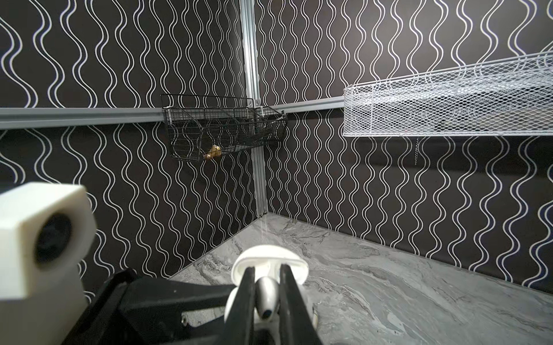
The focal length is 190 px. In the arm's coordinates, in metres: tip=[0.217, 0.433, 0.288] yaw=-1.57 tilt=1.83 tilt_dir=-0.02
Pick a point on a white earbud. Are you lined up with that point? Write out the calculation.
White earbud: at (266, 295)
Spot straight below the gripper: (264, 280)
Gap right in the image ~ 0.001 m
Gap up in the image ~ -0.008 m
Image right, in the arm's axes = (cos(yaw), sin(yaw)) = (cos(-1.57), sin(-1.57)) = (0.001, -1.000)
Image up, in the arm's axes = (-sin(yaw), cos(yaw)) = (1.000, 0.001)
Move = gap right * image right + gap up * image up = 0.001 * (0.001, -1.000) + (-0.008) * (1.000, 0.001) = (-0.008, -0.001) m
Target = tip + move = (0.217, 0.433) + (-0.008, -0.001) = (0.209, 0.432) m
Length of the move = sqrt((-0.008)**2 + (-0.001)**2) = 0.008 m
Lined up (within 0.02 m)? 0.008 < 0.02, so yes
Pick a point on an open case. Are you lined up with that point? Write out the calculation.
Open case: at (269, 262)
Spot straight below the gripper: (264, 280)
Gap right in the image ~ 0.002 m
Gap up in the image ~ 0.019 m
Image right, in the arm's axes = (cos(yaw), sin(yaw)) = (cos(-1.57), sin(-1.57)) = (0.001, -1.000)
Image up, in the arm's axes = (-sin(yaw), cos(yaw)) = (1.000, 0.001)
Move = gap right * image right + gap up * image up = 0.002 * (0.001, -1.000) + 0.019 * (1.000, 0.001) = (0.019, -0.002) m
Target = tip + move = (0.217, 0.433) + (0.019, -0.002) = (0.236, 0.431) m
Length of the move = sqrt(0.019**2 + (-0.002)**2) = 0.019 m
Lined up (within 0.02 m)? 0.019 < 0.02, so yes
